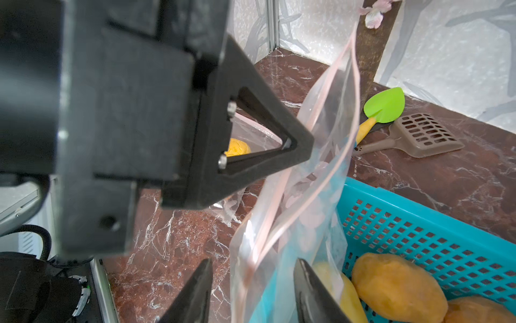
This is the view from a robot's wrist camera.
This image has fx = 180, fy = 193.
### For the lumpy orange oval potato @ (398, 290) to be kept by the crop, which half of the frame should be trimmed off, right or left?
Left.

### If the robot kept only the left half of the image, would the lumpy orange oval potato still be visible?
No.

